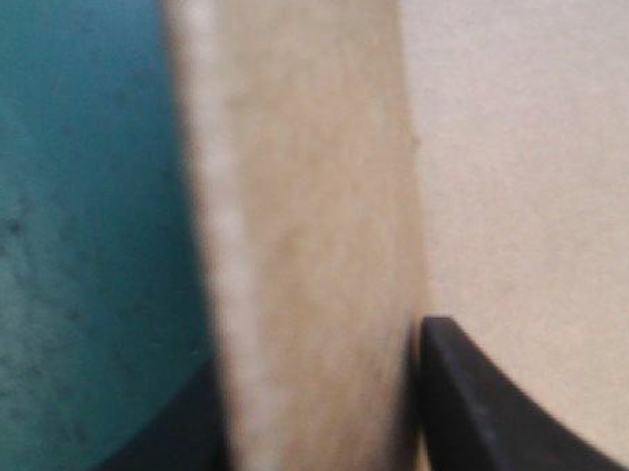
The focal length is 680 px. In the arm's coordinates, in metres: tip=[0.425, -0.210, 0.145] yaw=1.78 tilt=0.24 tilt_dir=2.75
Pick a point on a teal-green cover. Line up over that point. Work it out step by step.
Teal-green cover: at (29, 173)
Where the gripper would land: (309, 271)
Offset right in the picture ≈ -0.070 m
Offset up in the picture ≈ 0.029 m
Picture right, in the arm's axes = (cos(yaw), sin(yaw)) = (cos(1.78), sin(1.78)) = (-0.208, 0.978)
Picture up, in the arm's axes = (-sin(yaw), cos(yaw)) = (-0.978, -0.208)
Move = offset right · picture right + offset up · picture up = -0.070 · (-0.208, 0.978) + 0.029 · (-0.978, -0.208) = (-0.014, -0.074) m
Target = tip + move = (0.425, -0.210) + (-0.014, -0.074) = (0.411, -0.284) m
Distance to move = √((-0.014)² + (-0.074)²) = 0.075 m
Already lined up (within 0.02 m)? 0.075 ≥ 0.02, so no
